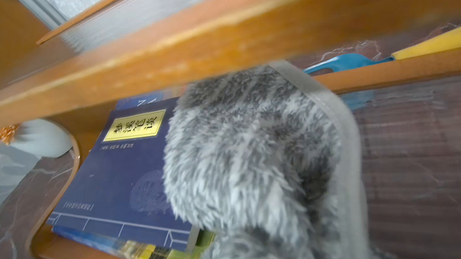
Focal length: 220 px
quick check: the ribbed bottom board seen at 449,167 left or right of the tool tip Right
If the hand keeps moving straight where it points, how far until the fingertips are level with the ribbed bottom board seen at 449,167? 0.048 meters
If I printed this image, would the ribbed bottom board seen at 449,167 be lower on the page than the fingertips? No
